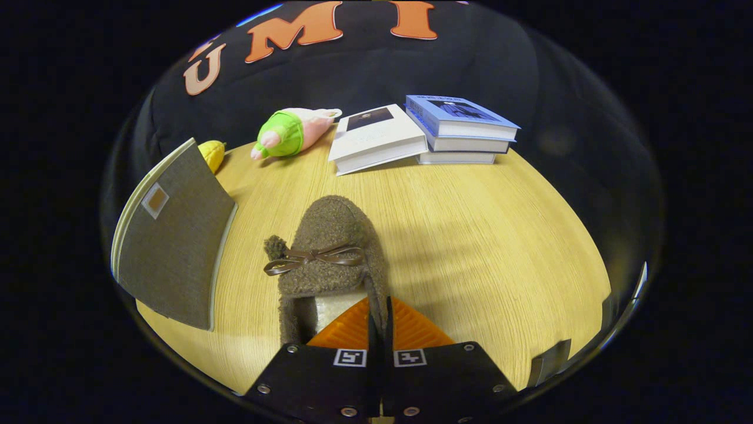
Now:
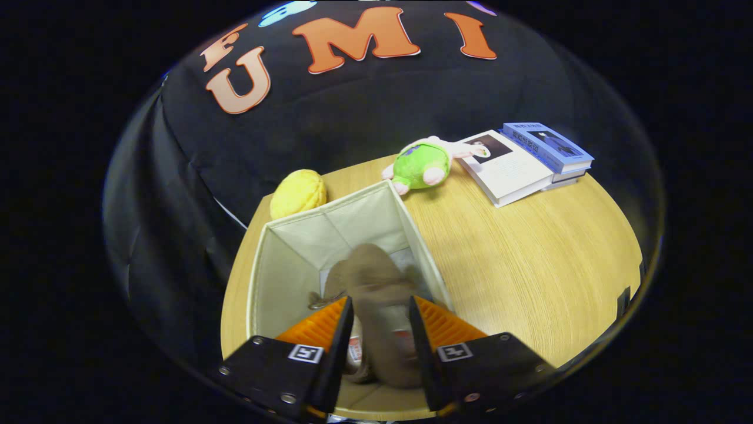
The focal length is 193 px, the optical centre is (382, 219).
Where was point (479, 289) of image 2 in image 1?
[249, 256]
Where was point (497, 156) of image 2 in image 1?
[371, 123]
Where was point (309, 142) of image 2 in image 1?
[237, 119]
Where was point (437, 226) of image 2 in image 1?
[266, 191]
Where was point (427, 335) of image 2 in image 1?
on the gripper
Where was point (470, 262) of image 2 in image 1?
[261, 227]
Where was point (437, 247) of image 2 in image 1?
[246, 212]
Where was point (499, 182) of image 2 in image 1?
[346, 146]
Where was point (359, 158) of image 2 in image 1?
hidden
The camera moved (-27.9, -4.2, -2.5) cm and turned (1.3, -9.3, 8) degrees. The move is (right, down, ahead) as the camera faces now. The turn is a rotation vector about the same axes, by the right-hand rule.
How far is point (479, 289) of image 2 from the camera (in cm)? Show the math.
Match in image 1: (249, 256)
Lens distortion: too large to triangulate
Depth by eye ≈ 25.4 cm
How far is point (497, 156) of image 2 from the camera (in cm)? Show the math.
Match in image 1: (371, 123)
Lens distortion: too large to triangulate
Depth by eye ≈ 38.8 cm
